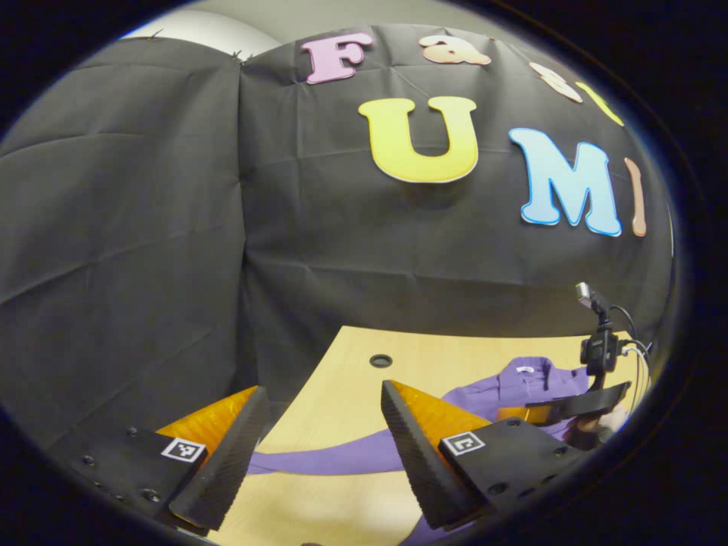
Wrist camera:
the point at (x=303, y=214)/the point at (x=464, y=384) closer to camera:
point at (x=464, y=384)
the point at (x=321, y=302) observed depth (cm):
86.2
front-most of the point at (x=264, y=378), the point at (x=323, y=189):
point at (x=323, y=189)
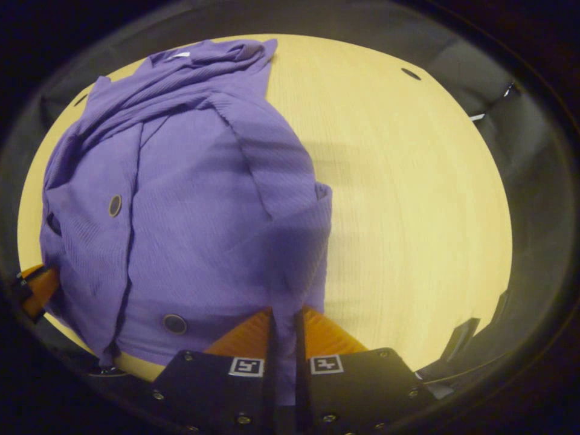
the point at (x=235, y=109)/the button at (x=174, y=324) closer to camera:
button at (x=174, y=324)
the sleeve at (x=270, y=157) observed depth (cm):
13.7
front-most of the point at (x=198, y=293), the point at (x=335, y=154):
point at (x=198, y=293)
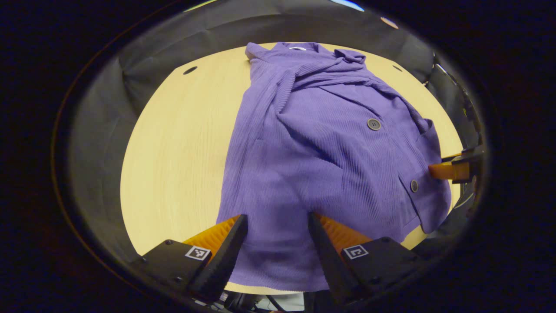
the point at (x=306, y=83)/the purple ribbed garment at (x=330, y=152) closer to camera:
purple ribbed garment at (x=330, y=152)
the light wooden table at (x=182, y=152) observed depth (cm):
19.1
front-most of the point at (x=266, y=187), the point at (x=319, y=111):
point at (x=266, y=187)
